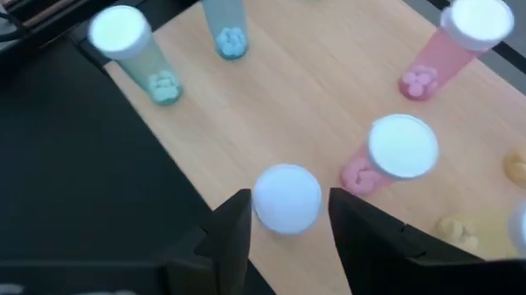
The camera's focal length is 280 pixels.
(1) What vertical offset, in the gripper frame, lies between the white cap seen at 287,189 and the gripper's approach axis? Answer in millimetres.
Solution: Up 6 mm.
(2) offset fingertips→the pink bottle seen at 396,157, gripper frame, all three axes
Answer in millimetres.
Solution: Right 40 mm, then up 16 mm, then forward 4 mm.
